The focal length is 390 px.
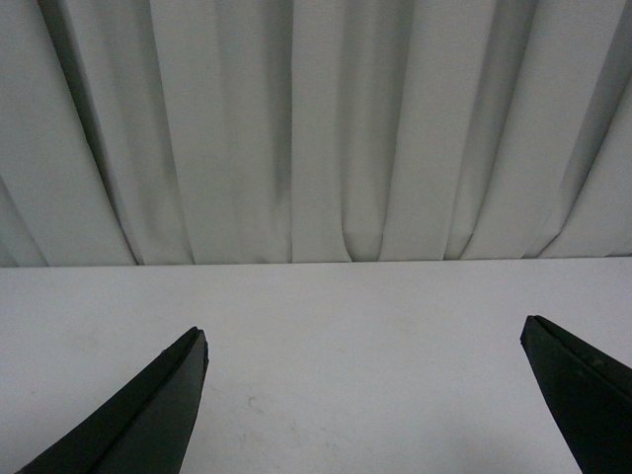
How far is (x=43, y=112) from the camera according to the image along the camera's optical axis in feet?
1.434

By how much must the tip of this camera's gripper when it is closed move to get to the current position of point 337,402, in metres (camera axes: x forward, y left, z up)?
(0.282, -0.013, -0.134)

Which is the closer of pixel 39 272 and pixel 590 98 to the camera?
pixel 590 98

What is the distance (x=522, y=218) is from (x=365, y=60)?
29.7cm

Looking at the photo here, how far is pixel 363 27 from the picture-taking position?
395 mm

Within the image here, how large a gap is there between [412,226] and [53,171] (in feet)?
1.509

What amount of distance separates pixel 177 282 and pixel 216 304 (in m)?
0.081

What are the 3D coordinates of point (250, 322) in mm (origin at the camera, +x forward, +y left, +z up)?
(484, 81, -99)

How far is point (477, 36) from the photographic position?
1.260ft

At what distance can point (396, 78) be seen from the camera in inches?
16.84

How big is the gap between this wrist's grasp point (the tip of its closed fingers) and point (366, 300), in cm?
42.3

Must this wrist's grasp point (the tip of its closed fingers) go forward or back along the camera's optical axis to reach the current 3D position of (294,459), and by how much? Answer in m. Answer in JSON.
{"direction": "forward", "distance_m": 0.235}

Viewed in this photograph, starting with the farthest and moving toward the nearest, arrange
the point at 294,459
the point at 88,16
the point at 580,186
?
1. the point at 580,186
2. the point at 88,16
3. the point at 294,459

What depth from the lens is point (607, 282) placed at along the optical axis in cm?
53.9

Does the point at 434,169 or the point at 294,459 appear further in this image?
the point at 434,169

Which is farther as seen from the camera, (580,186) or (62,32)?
(580,186)

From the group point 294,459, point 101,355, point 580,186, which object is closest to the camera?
point 294,459

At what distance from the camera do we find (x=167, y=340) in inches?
18.13

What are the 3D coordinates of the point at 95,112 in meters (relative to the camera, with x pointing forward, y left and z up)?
(0.439, 0.249, 0.146)

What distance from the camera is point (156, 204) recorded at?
520mm

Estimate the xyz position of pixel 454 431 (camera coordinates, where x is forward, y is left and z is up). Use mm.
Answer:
(355, -126, -172)

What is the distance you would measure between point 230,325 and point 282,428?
0.514 ft

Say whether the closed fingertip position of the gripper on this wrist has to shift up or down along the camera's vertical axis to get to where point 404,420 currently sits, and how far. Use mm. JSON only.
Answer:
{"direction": "down", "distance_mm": 144}

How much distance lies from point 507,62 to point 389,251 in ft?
0.892

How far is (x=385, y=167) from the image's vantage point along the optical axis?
19.03 inches

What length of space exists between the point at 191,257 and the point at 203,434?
0.282 m

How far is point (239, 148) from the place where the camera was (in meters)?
0.458
